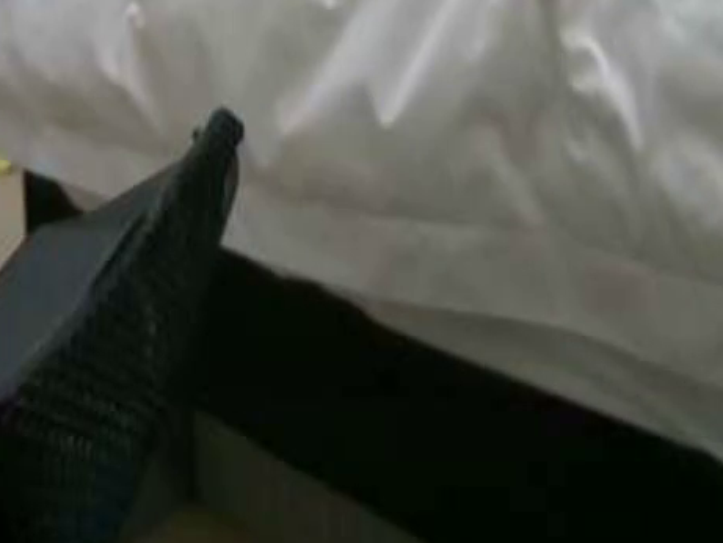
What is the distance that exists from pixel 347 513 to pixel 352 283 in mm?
352

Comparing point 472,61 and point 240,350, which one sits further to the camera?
point 240,350

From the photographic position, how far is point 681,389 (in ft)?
1.15

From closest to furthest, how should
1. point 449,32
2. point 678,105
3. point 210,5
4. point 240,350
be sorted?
point 678,105, point 449,32, point 210,5, point 240,350

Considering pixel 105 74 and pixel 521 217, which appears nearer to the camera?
pixel 521 217

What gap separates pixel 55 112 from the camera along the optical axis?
0.55 m

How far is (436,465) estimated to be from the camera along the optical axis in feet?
1.67

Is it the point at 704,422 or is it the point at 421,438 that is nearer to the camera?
the point at 704,422

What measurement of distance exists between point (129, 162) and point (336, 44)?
0.577 ft

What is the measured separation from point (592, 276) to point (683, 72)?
86mm

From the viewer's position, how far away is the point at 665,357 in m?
0.34

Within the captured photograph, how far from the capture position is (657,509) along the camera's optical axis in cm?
40.4

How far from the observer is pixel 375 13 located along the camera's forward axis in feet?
1.34

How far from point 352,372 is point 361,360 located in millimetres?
12

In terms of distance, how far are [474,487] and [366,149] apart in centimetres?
18.5

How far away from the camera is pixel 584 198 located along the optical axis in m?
0.35

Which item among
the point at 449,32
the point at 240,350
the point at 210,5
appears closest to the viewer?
the point at 449,32

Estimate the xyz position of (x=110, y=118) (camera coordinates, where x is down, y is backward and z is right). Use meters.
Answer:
(-0.074, -0.518, -0.156)

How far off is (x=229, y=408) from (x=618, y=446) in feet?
1.11

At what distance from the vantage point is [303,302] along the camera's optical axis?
0.55 m

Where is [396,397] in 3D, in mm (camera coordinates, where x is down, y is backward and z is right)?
(62, -517, 24)

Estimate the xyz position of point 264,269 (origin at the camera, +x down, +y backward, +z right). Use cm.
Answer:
(-0.2, -57.5, -6.7)

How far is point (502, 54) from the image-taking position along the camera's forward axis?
1.203 feet
